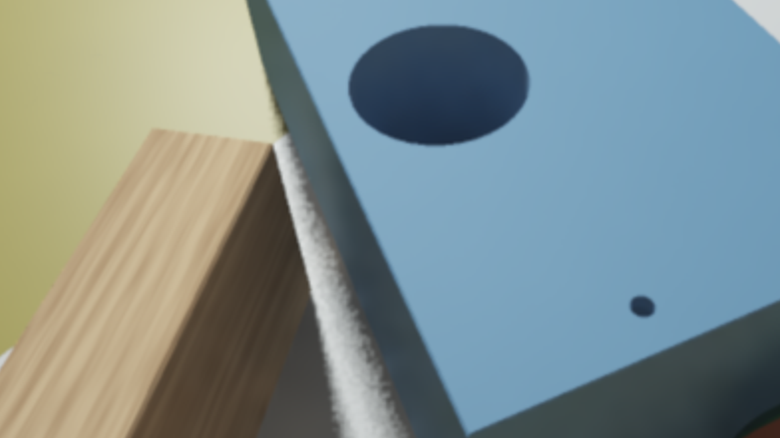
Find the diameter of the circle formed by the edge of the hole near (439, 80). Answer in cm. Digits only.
4.6
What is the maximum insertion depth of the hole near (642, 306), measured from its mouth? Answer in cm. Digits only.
0.4
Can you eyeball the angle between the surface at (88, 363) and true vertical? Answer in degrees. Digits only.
90
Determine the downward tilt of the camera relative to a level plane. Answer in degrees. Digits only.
51
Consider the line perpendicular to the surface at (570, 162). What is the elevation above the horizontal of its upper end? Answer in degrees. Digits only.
90
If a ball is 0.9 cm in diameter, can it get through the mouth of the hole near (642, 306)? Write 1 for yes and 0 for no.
0
